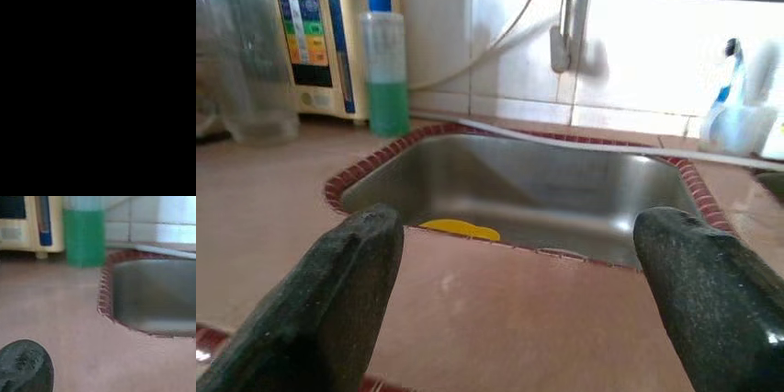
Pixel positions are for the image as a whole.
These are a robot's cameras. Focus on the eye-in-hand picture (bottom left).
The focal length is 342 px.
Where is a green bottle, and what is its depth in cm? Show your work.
Location: (84, 203)
Edges: (64, 203), (102, 202)
Apparent size = sqrt((102 - 64)**2 + (203 - 202)**2) = 38 px
Actual size ~ 5.3 cm
Distance from the camera = focal length * actual size / apparent size = 342 * 5.3 / 38 = 47.7 cm
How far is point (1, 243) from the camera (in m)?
0.491
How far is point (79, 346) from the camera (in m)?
0.303
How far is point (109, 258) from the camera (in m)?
0.567
